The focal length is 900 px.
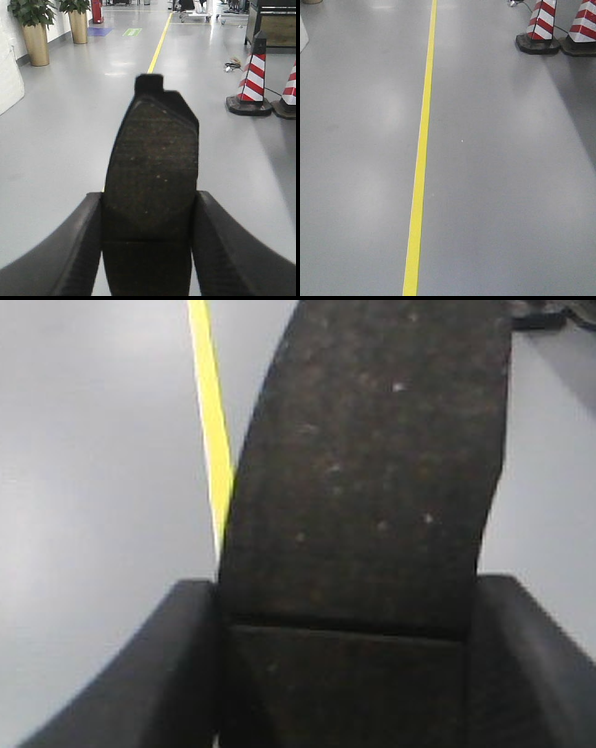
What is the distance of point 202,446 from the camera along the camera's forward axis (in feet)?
6.703

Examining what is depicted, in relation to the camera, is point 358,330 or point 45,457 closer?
point 358,330

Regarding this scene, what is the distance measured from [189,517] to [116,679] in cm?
173.3

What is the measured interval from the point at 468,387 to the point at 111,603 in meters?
1.511

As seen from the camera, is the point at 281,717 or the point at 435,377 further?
the point at 435,377

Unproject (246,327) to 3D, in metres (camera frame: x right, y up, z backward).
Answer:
(-0.152, 0.568, -2.590)

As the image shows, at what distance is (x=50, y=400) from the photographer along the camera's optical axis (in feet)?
7.218

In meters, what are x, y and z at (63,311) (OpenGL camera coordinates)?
(-0.687, 0.619, -2.623)

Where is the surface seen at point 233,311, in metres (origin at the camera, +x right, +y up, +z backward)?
(-0.197, 0.640, -2.687)

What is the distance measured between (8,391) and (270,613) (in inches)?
88.64

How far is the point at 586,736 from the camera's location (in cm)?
9.0

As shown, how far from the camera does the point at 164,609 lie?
0.419ft

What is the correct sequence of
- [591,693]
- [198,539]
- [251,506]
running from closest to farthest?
[591,693], [251,506], [198,539]

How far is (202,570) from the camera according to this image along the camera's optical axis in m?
1.700

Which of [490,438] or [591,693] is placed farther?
[490,438]

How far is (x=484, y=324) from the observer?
0.165m

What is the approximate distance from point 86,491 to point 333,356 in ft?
5.840

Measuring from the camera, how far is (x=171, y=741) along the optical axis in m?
0.101

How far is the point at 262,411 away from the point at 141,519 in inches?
66.08

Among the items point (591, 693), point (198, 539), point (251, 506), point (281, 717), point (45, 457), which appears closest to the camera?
point (591, 693)

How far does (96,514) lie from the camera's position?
183.4 cm

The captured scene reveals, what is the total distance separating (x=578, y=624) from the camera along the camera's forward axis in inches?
65.20

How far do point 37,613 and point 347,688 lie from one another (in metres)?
1.549
